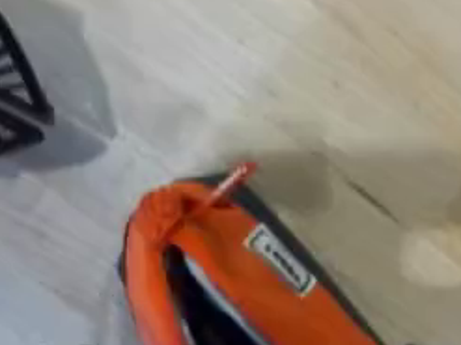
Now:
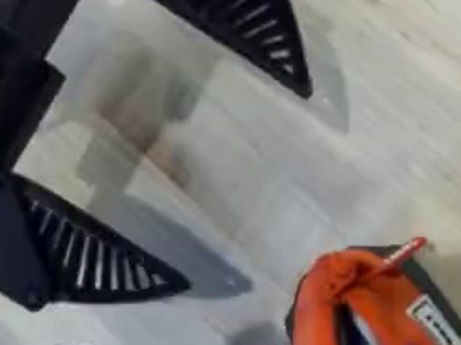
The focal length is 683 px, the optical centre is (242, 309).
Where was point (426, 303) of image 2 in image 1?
[263, 232]
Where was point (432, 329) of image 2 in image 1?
[271, 259]
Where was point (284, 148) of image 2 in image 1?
[90, 72]
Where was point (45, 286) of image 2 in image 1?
moved
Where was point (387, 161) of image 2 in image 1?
[205, 79]
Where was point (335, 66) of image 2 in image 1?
out of view
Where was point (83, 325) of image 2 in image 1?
out of view
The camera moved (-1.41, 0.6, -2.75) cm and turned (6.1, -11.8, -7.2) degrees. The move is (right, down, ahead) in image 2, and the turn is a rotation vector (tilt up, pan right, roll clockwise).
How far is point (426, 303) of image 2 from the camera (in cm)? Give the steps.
Match in image 1: (263, 232)
Lens distortion: small
Corrected for the turn = (263, 232) rotated by (-6.1, 11.8, 7.2) degrees = (411, 316)
Disparity in x = 411 - 426 = -15 px
Pixels from centre = 411 - 242 = 169 px
Depth = (focal length * move right - pixels from centre * move ahead) / disparity = (683 * (-1.41) - 169 * (-2.75)) / (-15) = (-963.03 - (-464.75)) / (-15) = -498.28 / (-15) = 33.2 cm
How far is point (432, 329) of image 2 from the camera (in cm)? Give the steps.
Match in image 1: (271, 259)
Lens distortion: small
Corrected for the turn = (271, 259) rotated by (-6.1, 11.8, 7.2) degrees = (416, 345)
Disparity in x = 416 - 432 = -16 px
Pixels from centre = 416 - 242 = 174 px
Depth = (focal length * move right - pixels from centre * move ahead) / disparity = (683 * (-1.41) - 174 * (-2.75)) / (-16) = (-963.03 - (-478.5)) / (-16) = -484.53 / (-16) = 30.3 cm
